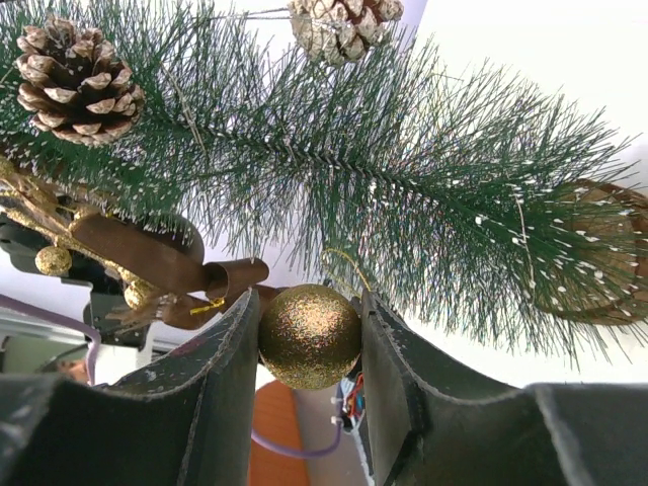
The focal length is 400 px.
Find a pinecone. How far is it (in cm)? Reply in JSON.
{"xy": [77, 71], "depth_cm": 14.1}
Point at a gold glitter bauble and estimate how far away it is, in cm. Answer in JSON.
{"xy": [308, 338], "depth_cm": 12.3}
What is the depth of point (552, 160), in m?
0.161
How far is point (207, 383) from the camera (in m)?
0.069
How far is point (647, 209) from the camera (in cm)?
19.4
